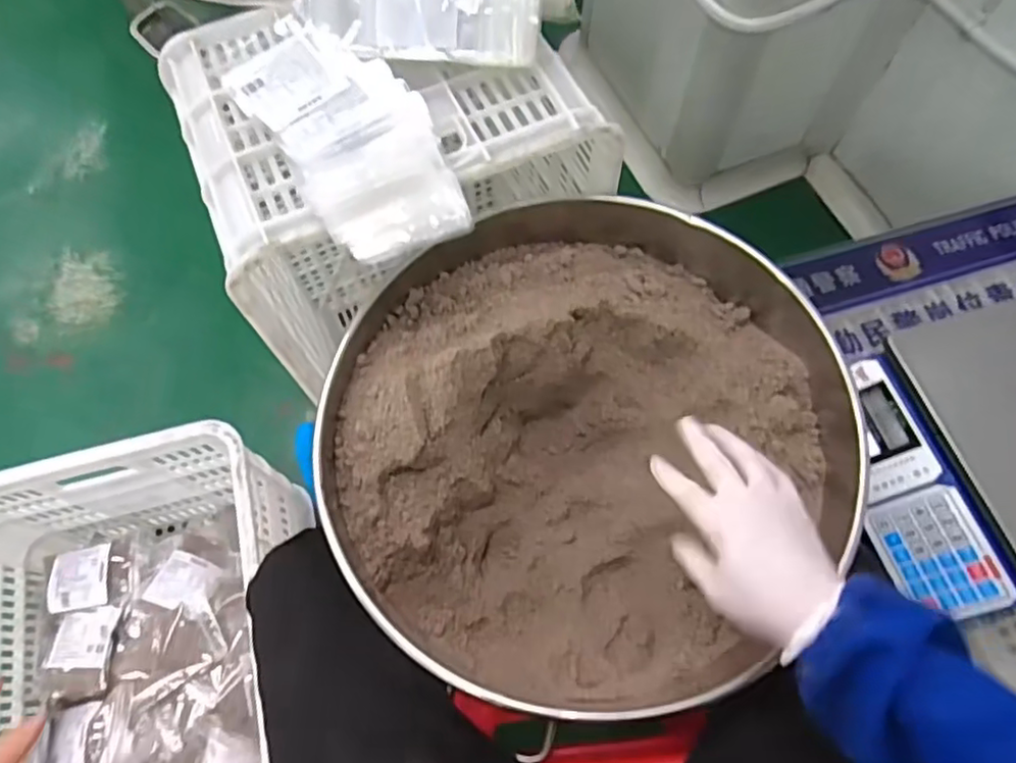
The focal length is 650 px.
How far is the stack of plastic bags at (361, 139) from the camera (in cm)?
62.9
